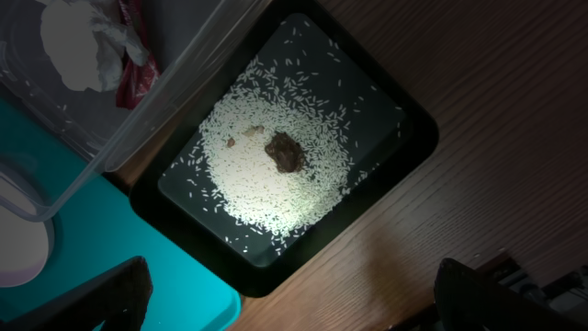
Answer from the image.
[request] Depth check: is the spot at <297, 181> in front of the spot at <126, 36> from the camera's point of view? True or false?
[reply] false
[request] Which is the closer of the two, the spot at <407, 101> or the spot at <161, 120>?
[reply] the spot at <407, 101>
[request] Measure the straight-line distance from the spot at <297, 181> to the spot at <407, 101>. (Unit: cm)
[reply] around 13.6 centimetres
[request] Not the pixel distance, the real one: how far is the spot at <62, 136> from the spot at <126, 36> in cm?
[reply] around 16.8 centimetres
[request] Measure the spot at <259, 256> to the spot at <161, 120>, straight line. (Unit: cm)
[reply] around 19.3 centimetres
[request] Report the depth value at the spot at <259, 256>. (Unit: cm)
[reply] around 36.5 centimetres
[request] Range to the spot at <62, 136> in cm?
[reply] around 32.5 centimetres
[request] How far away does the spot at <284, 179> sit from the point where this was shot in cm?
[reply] around 32.6 centimetres
